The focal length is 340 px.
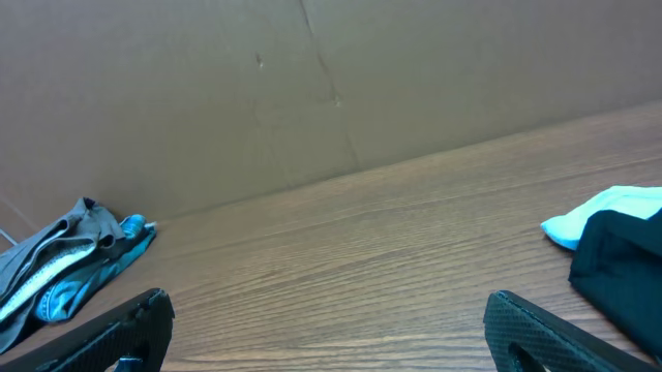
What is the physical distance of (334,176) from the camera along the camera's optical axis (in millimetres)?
672

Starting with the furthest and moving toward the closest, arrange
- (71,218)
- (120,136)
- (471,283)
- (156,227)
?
(156,227), (120,136), (71,218), (471,283)

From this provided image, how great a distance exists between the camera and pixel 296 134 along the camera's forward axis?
2.095 ft

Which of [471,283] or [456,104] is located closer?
[471,283]

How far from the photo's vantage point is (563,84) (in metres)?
0.55

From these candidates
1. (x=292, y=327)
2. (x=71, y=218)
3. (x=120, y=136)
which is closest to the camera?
(x=292, y=327)

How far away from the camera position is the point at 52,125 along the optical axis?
2.232ft

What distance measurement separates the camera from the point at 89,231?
1.852ft

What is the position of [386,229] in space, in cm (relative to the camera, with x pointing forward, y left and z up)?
(45.6, -7.9, -6.1)

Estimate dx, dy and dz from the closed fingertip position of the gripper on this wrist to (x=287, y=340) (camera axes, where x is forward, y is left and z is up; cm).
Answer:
(24.5, 4.1, -12.3)

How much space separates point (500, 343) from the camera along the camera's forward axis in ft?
0.29

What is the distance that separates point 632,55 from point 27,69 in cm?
104.6

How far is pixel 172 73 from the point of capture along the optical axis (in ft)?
1.98

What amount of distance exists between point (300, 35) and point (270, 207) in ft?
1.02

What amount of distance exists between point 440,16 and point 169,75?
1.561 ft

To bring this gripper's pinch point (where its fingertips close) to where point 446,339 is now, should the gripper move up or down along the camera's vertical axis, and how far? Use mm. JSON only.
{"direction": "down", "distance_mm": 97}

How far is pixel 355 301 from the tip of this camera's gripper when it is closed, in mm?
279

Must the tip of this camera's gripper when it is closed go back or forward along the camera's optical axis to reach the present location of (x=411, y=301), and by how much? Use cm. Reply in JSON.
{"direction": "forward", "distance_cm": 23.9}

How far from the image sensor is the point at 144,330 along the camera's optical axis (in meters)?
0.08

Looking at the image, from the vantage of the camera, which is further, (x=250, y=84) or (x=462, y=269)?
(x=250, y=84)

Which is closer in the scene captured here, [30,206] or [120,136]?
[120,136]

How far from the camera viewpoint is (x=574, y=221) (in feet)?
1.09

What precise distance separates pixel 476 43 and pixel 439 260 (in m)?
0.37

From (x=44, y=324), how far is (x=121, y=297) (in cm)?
12.6

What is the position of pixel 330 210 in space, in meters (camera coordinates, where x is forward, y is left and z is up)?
(0.555, -0.004, -0.042)

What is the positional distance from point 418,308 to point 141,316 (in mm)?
290

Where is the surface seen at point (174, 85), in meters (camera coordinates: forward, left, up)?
(0.613, 0.282, 0.183)
